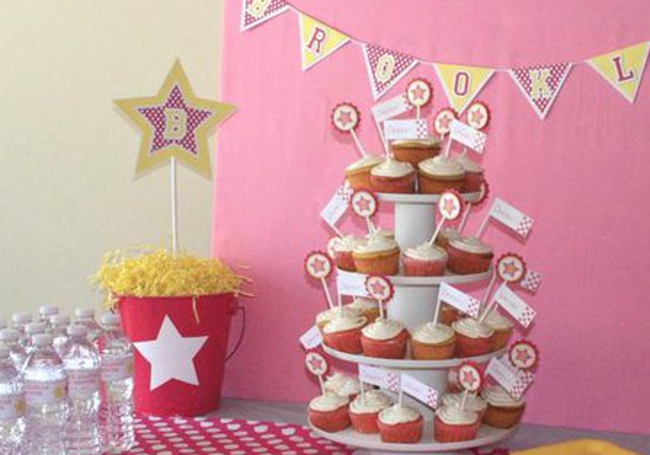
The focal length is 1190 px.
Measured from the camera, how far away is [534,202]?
2743mm

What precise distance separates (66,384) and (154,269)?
1.70 feet

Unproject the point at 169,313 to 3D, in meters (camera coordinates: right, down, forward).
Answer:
(-0.35, 0.19, 2.68)

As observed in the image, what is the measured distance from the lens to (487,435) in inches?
87.0

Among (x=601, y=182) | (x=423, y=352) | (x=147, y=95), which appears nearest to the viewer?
(x=423, y=352)

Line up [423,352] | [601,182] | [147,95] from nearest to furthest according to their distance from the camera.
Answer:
1. [423,352]
2. [601,182]
3. [147,95]

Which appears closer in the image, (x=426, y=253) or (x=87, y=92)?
(x=426, y=253)

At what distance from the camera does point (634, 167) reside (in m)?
2.65

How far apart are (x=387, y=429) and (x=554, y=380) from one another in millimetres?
717

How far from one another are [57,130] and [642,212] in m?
1.65

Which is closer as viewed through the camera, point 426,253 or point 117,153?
point 426,253

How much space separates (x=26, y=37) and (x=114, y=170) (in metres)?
0.46

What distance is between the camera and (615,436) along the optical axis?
8.69ft

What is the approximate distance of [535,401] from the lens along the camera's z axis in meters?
2.78

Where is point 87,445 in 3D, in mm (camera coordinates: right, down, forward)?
(-466, 429, 2348)

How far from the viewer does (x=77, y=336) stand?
2.35 m

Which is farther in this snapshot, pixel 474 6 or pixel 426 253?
pixel 474 6

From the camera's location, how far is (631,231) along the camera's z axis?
2.66m

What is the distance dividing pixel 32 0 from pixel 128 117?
0.79 meters

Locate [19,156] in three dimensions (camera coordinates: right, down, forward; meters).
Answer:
(-0.87, -0.20, 3.45)

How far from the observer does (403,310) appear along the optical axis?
226 cm

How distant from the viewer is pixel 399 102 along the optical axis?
2.39 metres

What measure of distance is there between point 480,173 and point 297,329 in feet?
2.85
